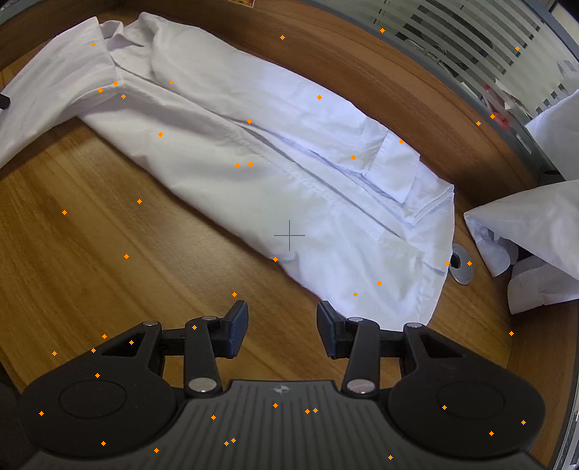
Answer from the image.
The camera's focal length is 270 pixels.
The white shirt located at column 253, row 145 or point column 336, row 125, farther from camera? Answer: Farther: point column 336, row 125
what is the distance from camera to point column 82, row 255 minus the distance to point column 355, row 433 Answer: Just about 6.6 inches.
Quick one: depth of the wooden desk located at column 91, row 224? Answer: 8.8 inches.
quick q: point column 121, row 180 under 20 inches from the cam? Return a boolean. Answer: True
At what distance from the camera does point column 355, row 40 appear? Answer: Looks like 12.2 inches.
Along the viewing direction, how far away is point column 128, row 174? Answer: 10.1 inches from the camera.
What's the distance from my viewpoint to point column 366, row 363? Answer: About 2.6 inches from the camera.
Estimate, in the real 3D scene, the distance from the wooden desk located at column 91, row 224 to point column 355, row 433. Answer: I'd say 11.0 inches.
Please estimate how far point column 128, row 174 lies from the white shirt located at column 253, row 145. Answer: My estimate is 5.6 inches.
